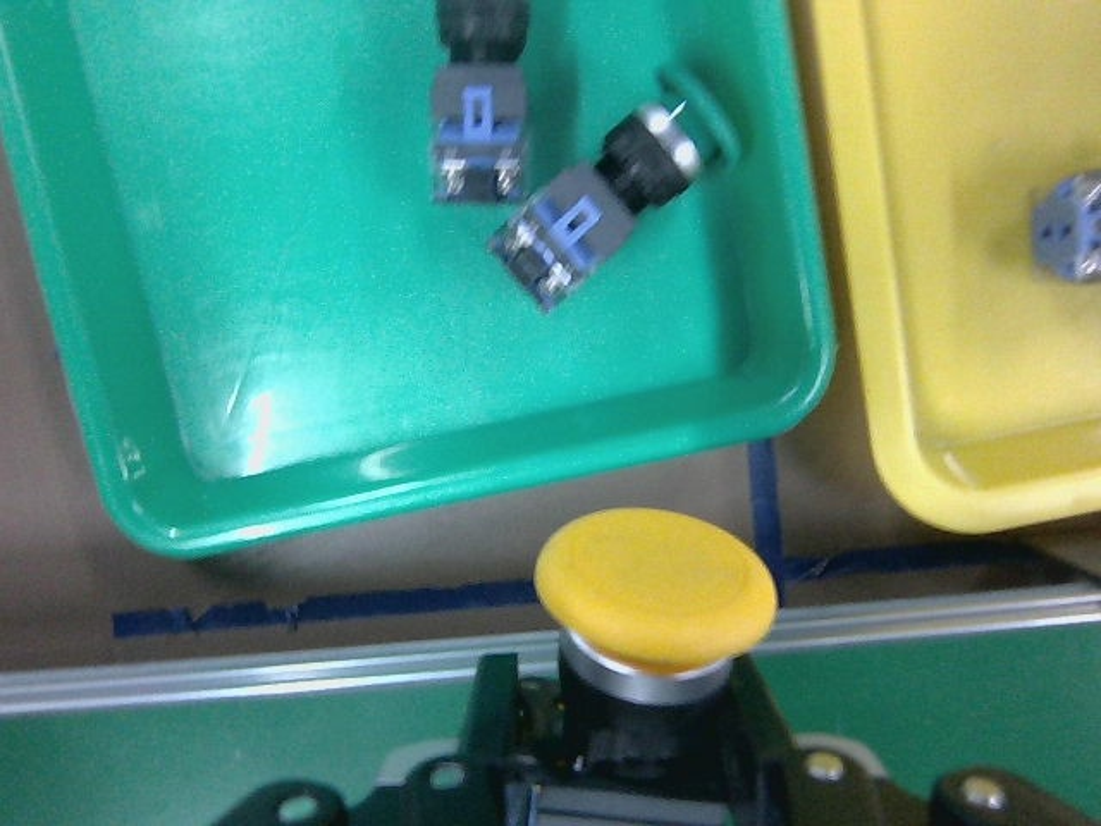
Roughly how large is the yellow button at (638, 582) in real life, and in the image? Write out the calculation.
Real size ≈ 4.2 cm
Opposite edges: (543, 551), (770, 627)
Size in pixels = sqrt((770 - 543)^2 + (627 - 551)^2) = 239 px
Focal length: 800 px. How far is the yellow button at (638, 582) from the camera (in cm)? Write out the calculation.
Depth = focal length * real size / size in pixels = 800 * 4.2 / 239 = 14.1 cm
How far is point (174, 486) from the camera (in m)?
0.282
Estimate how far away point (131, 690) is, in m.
0.239
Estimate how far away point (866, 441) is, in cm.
29.0
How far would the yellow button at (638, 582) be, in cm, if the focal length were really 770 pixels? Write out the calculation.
Depth = focal length * real size / size in pixels = 770 * 4.2 / 239 = 13.5 cm
